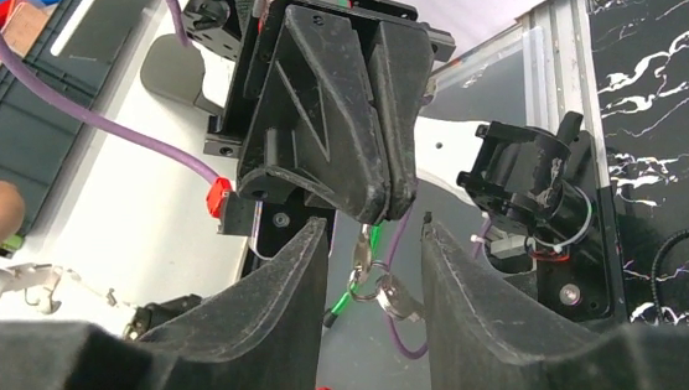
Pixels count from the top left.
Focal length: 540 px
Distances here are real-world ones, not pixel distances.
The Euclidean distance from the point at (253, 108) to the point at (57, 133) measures 2134 millimeters.
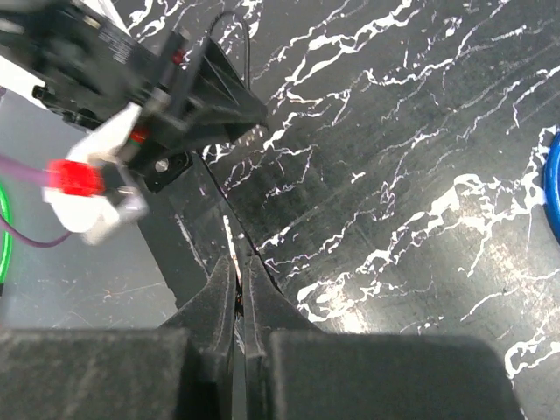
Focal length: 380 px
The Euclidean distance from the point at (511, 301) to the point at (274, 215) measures 228 millimeters.
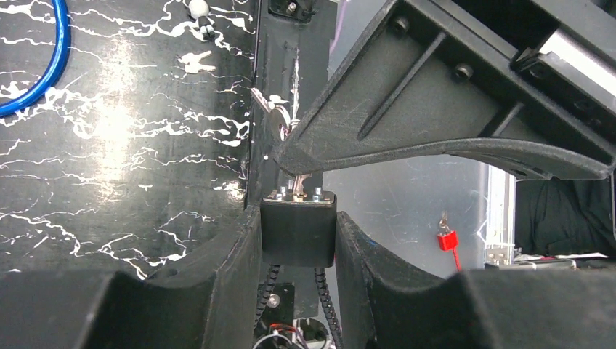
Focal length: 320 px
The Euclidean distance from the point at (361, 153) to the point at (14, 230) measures 425 millimeters.
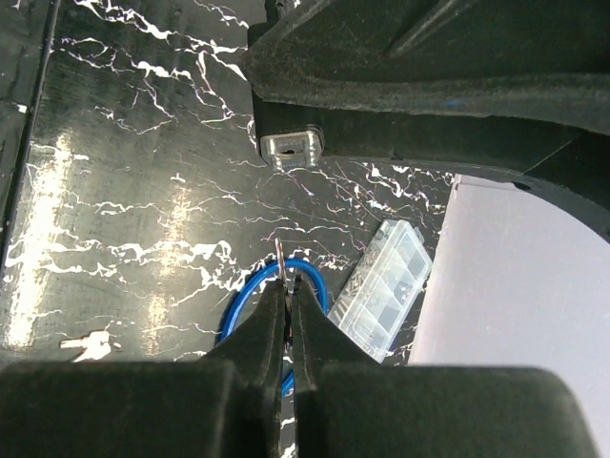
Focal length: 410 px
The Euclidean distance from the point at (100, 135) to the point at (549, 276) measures 702 millimeters.
